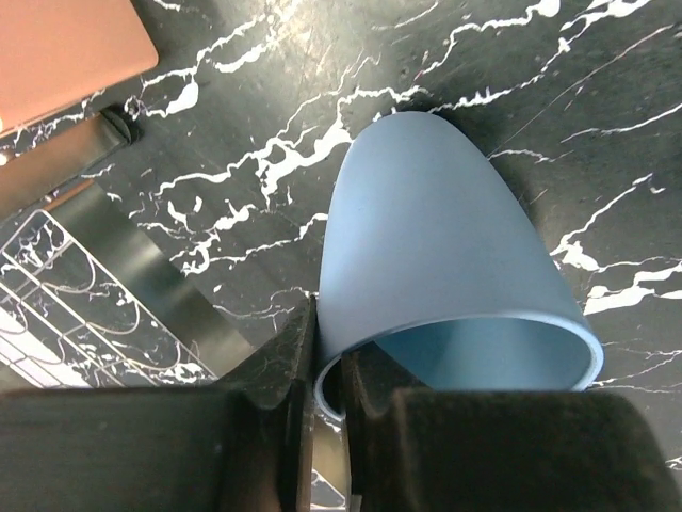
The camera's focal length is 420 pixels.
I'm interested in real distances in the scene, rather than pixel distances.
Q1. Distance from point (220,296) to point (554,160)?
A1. I'd say 226 mm.

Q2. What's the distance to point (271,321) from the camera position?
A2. 301 mm.

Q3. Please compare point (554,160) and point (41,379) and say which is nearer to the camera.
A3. It's point (554,160).

